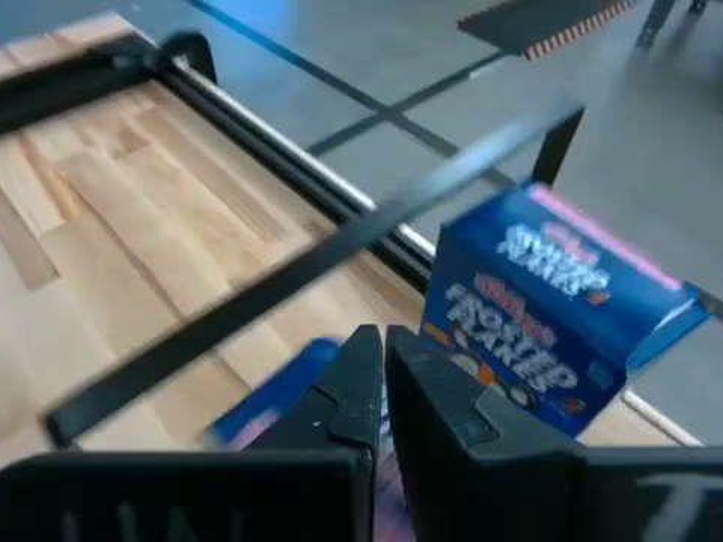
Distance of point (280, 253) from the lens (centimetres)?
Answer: 37.4cm
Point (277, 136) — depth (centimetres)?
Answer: 45.0cm
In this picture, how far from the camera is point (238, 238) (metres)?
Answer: 0.382m
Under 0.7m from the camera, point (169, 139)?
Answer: yes
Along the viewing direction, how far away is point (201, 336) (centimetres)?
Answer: 11.5cm
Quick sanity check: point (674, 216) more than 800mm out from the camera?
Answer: yes
